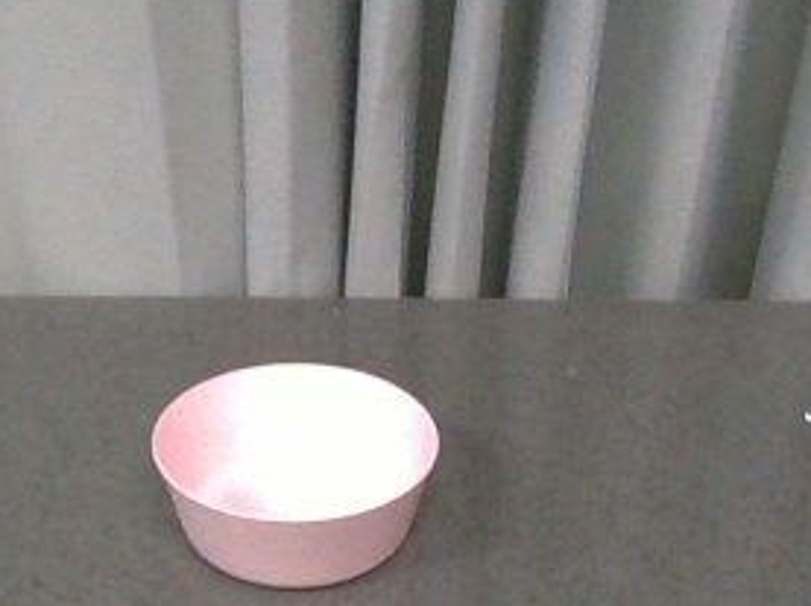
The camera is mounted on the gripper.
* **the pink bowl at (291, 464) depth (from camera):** 54.1cm
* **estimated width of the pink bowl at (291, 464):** 11.2cm
